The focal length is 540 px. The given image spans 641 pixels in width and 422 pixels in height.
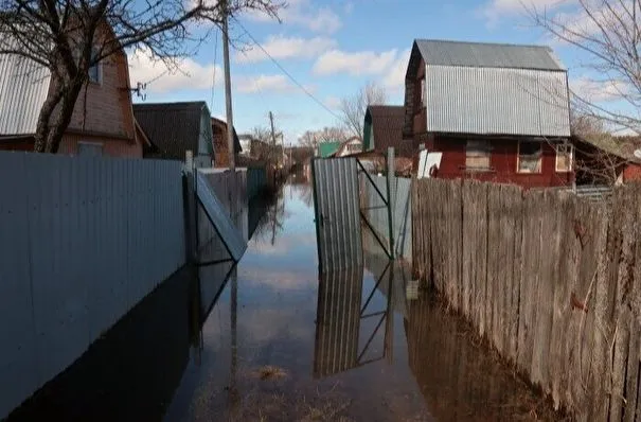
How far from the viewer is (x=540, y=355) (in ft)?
14.3

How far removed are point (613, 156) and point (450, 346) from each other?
10.1ft

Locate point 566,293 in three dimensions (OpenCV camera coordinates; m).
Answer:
(1.80, 0.60, 3.95)

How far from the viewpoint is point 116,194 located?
20.4 ft

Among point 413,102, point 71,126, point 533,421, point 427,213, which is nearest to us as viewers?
point 533,421

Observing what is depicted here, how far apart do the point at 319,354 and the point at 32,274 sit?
9.65 ft

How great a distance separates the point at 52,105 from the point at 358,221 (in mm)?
5707

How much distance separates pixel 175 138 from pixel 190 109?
92.7 inches

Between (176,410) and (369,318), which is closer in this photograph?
(176,410)

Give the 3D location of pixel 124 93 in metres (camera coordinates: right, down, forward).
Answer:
(-6.37, -3.81, 17.53)

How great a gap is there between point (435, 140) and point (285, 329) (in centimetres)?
2031

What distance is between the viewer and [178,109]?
1374 inches

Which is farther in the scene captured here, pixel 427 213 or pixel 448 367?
pixel 427 213

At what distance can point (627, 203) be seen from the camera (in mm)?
3197

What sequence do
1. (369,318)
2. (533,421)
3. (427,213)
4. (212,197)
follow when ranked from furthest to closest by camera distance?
(212,197), (427,213), (369,318), (533,421)

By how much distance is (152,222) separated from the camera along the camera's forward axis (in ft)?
25.2

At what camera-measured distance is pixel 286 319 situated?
704cm

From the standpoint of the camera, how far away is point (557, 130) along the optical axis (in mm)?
25094

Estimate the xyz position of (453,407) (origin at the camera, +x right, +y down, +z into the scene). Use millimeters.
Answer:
(1078, 1587, 4355)

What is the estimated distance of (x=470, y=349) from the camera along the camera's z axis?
5.75 meters

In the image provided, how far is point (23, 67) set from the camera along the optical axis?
45.3 ft

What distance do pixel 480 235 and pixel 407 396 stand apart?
7.37ft
